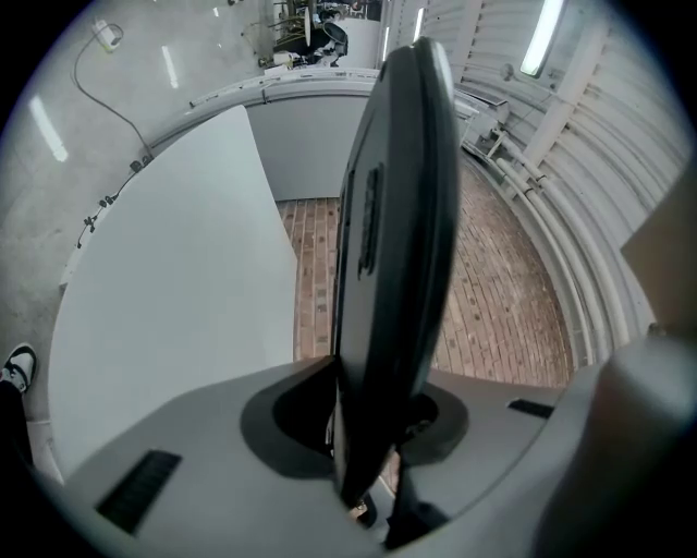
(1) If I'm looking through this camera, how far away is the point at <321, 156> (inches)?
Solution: Roughly 25.5 inches.
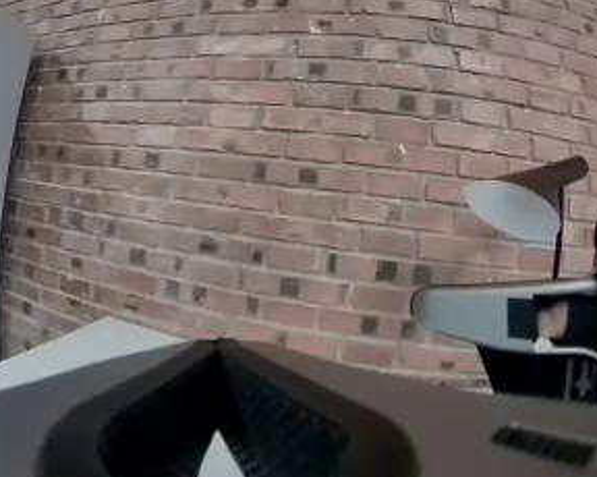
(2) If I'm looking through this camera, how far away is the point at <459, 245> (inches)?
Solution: Roughly 27.4 inches.
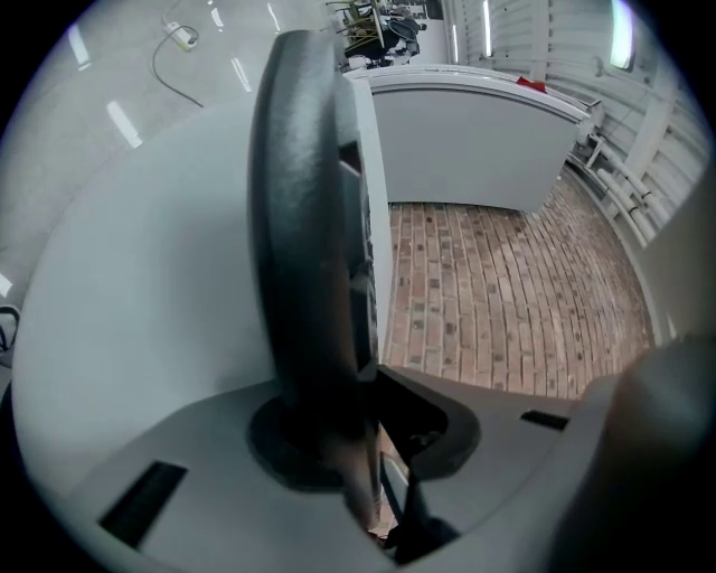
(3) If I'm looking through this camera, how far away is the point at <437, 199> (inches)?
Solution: Roughly 29.7 inches.
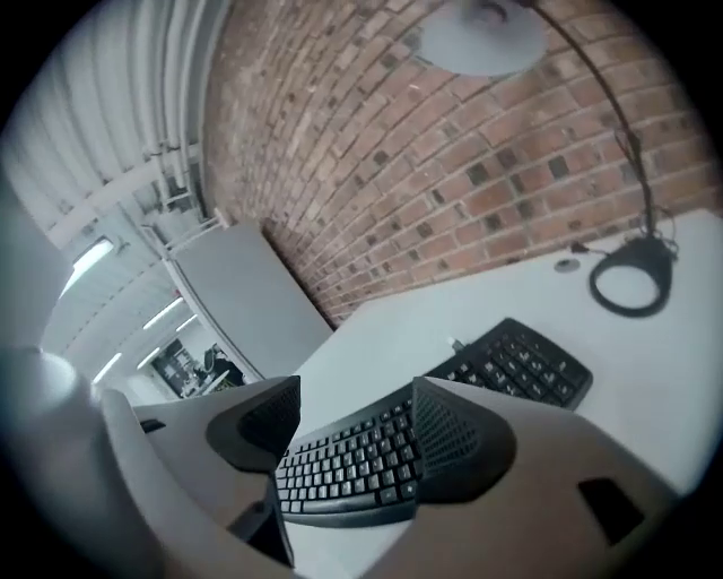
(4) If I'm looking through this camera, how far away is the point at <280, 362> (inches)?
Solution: Roughly 34.9 inches.
